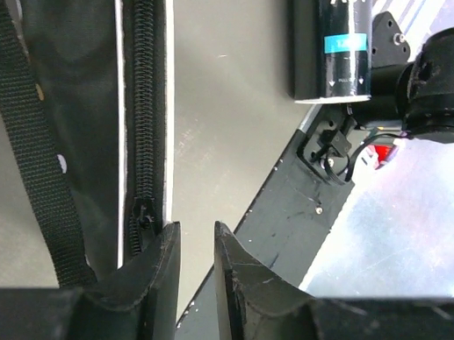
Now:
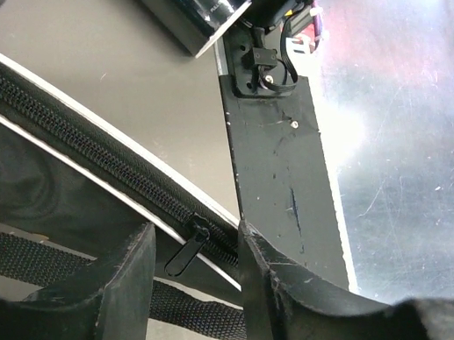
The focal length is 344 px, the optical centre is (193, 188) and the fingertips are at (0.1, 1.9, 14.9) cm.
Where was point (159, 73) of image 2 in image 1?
[261, 90]
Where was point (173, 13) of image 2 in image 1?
[309, 58]
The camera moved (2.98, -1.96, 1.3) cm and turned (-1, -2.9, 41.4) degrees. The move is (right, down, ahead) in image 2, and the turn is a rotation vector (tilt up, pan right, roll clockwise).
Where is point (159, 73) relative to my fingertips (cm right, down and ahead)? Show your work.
Same point in image 1: (261, 90)
Lens distortion: small
With the camera's turn undone = (261, 90) rotated by (1, 2.9, -41.4) degrees = (193, 57)
Shift in x = 193 − 159 = 34 px
Pixels from centre = 193 − 193 = 0 px
Depth = (focal length × move right − pixels from centre × move ahead) ÷ shift = (344 × 2.98 − 0 × 1.3) ÷ 34 = (1025.12 − 0) ÷ 34 = 1025.12 ÷ 34 = 30.2 cm
Right of the camera = (x − centre x) × depth ÷ focal length = (159 − 193) × 30.2 ÷ 344 = -3.0 cm
Down from the camera = (y − centre y) × depth ÷ focal length = (73 − 188) × 30.2 ÷ 344 = -10.1 cm
Offset = (right, down, depth) − fingertips = (-3.0, -10.1, 30.2) − (0.1, 1.9, 14.9) = (-3.1, -12.0, 15.3) cm
Between the fingers? no
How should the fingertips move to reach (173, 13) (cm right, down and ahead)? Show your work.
Same point in image 1: (309, 58)
Lens distortion: small
With the camera's turn undone = (309, 58) rotated by (1, 2.9, -41.4) degrees = (208, -1)
Shift in x = 208 − 173 = 35 px
Pixels from centre = 208 − 193 = 15 px
Depth = (focal length × move right − pixels from centre × move ahead) ÷ shift = (344 × 2.98 − 15 × 1.3) ÷ 35 = (1025.12 − 19.5) ÷ 35 = 1005.62 ÷ 35 = 28.7 cm
Right of the camera = (x − centre x) × depth ÷ focal length = (173 − 193) × 28.7 ÷ 344 = -1.7 cm
Down from the camera = (y − centre y) × depth ÷ focal length = (13 − 188) × 28.7 ÷ 344 = -14.6 cm
Offset = (right, down, depth) − fingertips = (-1.7, -14.6, 28.7) − (0.1, 1.9, 14.9) = (-1.8, -16.5, 13.8) cm
Between the fingers? no
